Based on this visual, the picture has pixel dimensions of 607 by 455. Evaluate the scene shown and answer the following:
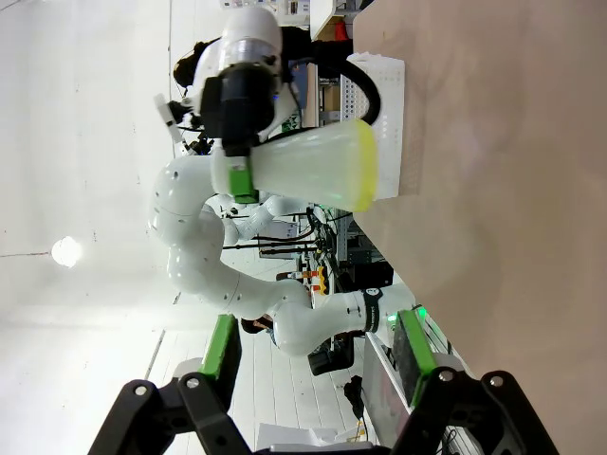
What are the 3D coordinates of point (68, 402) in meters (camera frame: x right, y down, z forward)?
(-2.294, 1.639, 2.449)

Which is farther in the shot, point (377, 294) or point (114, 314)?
point (114, 314)

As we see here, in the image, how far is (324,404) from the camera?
278.5 cm

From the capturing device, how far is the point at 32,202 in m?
3.65

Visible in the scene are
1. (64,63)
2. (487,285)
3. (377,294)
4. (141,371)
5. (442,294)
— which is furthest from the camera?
(64,63)

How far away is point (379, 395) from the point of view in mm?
1082

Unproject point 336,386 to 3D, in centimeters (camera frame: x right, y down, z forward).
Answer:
(28.1, 142.8, 296.4)

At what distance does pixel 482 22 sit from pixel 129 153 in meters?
4.40

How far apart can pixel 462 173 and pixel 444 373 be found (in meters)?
0.39

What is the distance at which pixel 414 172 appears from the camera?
0.58m

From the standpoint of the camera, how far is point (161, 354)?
3225mm

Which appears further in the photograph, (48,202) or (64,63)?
(48,202)

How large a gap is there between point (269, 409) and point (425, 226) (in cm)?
271.6

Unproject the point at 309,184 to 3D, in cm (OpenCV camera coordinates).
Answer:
(0.4, -5.0, 35.3)

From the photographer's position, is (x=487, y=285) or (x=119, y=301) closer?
(x=487, y=285)

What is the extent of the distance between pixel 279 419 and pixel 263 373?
556 mm

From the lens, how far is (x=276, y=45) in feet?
1.40

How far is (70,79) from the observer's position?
11.036 ft

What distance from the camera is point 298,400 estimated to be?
2819mm

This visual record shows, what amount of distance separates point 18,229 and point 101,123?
202.1cm

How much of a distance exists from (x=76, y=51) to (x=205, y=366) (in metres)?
4.94

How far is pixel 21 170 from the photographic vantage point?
11.378ft

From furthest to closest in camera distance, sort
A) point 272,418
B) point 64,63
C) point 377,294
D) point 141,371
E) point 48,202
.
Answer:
point 48,202
point 64,63
point 141,371
point 272,418
point 377,294
